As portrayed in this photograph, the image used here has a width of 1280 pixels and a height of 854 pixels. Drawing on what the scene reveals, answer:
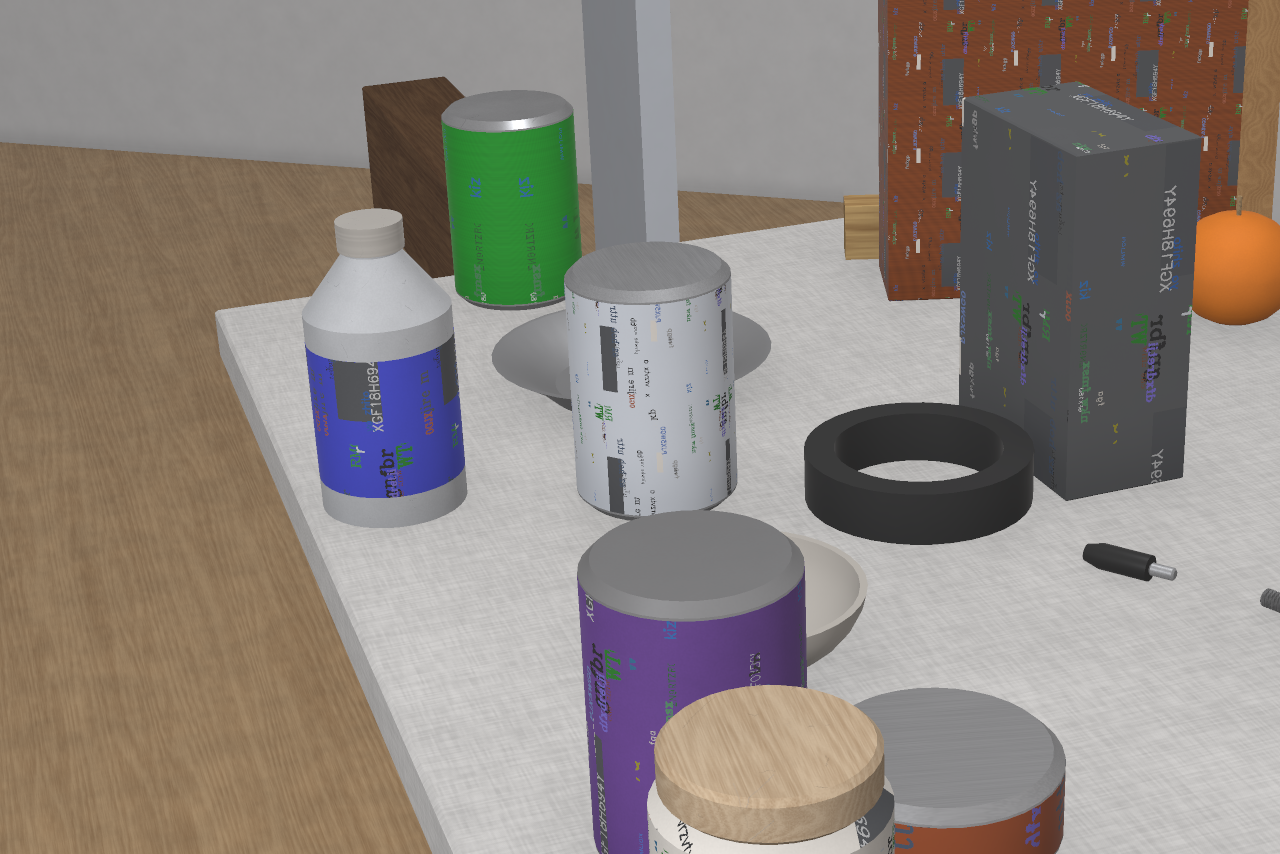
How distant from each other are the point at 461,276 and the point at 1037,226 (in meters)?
0.40

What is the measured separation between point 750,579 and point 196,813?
1.92 meters

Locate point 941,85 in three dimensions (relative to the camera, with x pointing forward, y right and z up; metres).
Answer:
(1.201, 0.162, 0.183)

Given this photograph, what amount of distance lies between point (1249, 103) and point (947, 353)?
2.01 metres

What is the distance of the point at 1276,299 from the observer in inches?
45.96

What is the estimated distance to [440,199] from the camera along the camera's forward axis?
389.2 cm

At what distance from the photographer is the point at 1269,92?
303.1 centimetres

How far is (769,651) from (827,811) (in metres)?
0.10

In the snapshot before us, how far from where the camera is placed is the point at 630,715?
0.71 m

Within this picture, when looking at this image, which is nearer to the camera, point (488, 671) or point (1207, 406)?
point (488, 671)

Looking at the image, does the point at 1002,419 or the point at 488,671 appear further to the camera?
the point at 1002,419

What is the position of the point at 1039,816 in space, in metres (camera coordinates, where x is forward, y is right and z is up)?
(0.728, 0.130, -0.127)

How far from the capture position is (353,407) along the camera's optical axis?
98.8cm

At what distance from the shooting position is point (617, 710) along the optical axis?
2.357 feet

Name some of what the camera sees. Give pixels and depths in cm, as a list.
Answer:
- bottle (383, 381): 98.2 cm

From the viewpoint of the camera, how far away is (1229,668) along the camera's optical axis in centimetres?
86.1

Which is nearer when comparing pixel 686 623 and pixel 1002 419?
pixel 686 623

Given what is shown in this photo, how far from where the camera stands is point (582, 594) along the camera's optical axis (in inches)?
28.32
